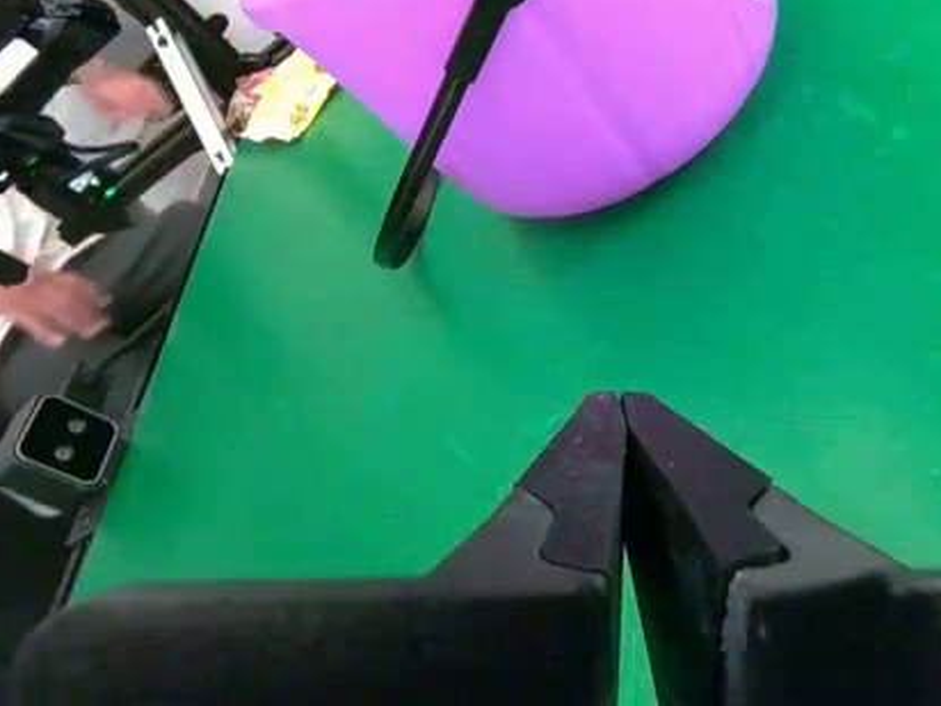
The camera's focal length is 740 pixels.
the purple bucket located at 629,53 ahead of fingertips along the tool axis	149 mm.
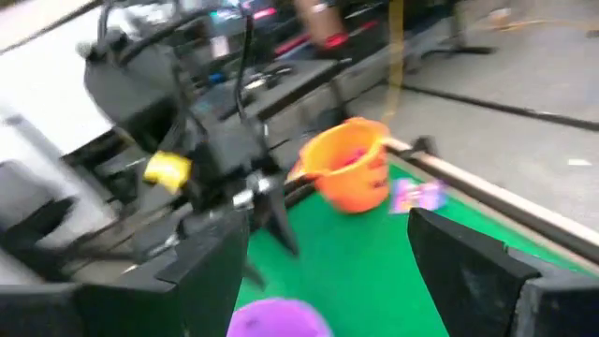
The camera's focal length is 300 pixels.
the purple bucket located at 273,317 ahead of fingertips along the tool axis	186 mm.
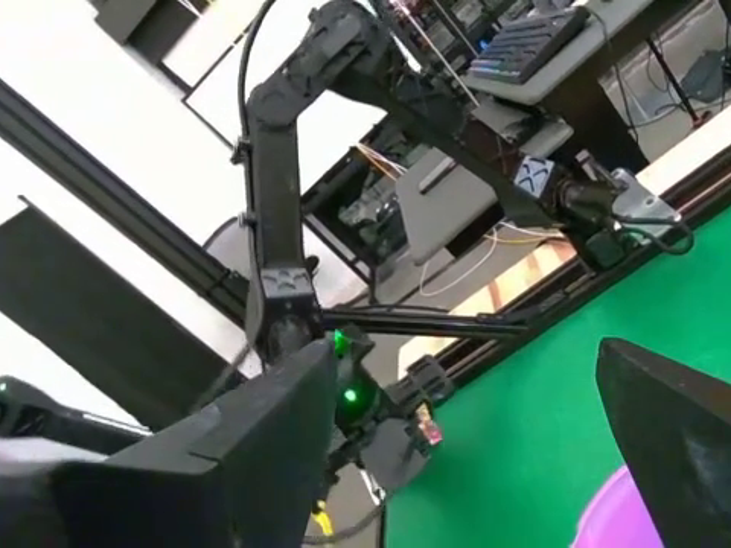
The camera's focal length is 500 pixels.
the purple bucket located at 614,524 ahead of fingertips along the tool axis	91 mm.
